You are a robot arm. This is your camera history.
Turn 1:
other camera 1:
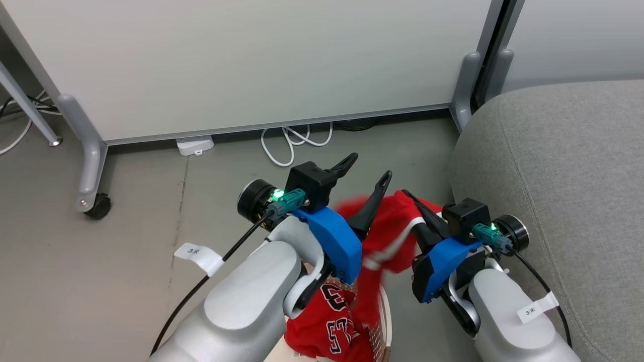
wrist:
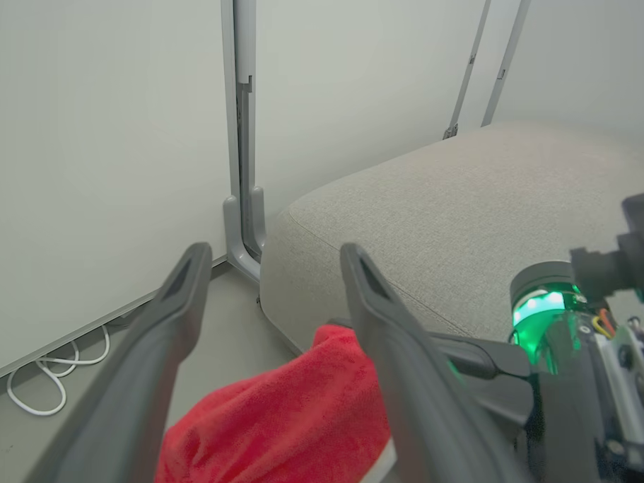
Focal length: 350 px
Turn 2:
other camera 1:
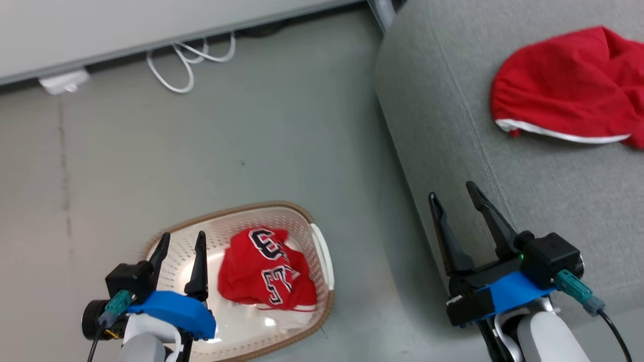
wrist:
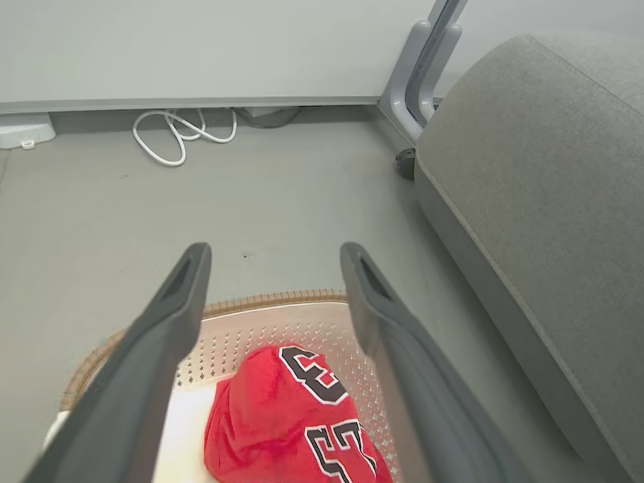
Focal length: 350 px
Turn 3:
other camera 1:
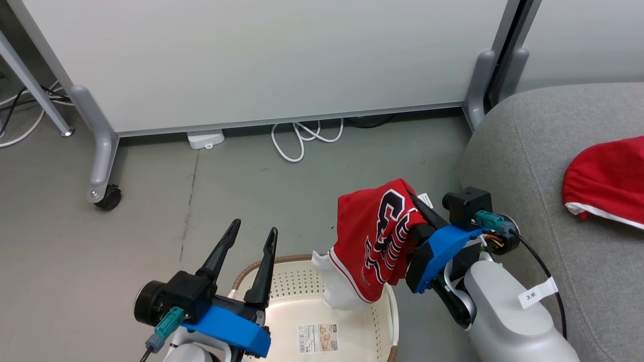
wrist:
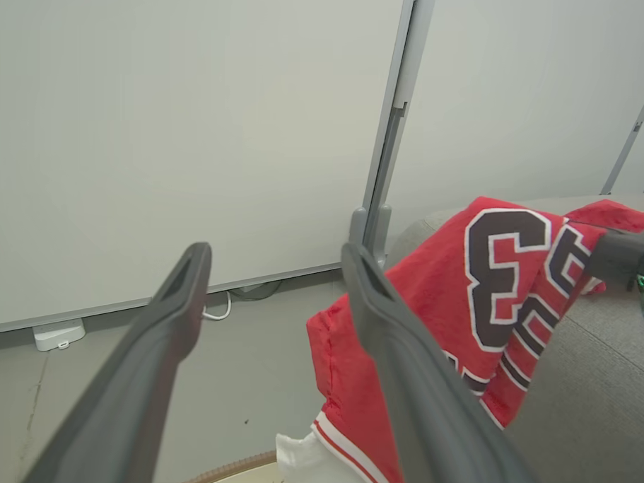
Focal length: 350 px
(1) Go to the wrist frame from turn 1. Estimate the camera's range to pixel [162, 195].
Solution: 65 cm
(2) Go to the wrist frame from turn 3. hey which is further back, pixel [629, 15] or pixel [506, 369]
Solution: pixel [629, 15]
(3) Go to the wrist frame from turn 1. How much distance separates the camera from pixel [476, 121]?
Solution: 148 cm
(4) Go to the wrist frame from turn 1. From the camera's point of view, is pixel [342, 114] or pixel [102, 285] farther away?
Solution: pixel [342, 114]
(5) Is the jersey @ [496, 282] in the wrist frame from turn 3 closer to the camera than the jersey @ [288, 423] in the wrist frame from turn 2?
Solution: yes
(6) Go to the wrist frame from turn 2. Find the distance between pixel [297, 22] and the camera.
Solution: 55 cm
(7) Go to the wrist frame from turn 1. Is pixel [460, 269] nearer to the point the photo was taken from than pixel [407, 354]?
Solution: no
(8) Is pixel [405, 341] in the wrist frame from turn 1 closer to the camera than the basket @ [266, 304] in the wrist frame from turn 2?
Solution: yes
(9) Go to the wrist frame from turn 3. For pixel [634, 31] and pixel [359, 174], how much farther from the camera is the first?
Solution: 18 cm
